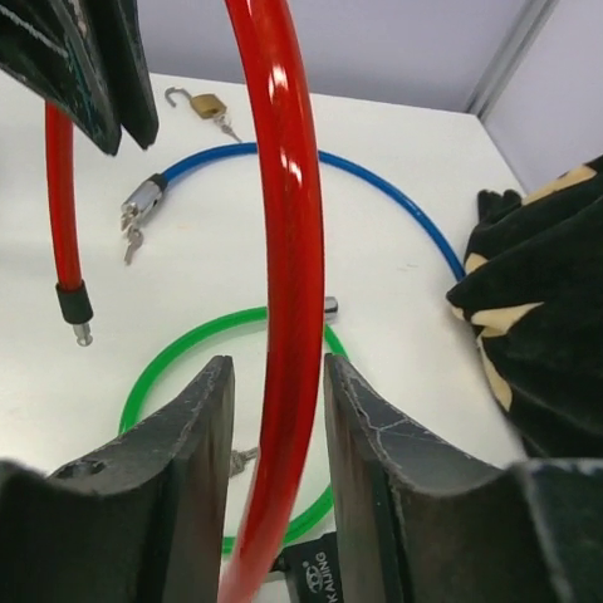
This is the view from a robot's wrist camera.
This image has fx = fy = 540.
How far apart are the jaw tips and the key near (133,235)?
About 16.5 inches.
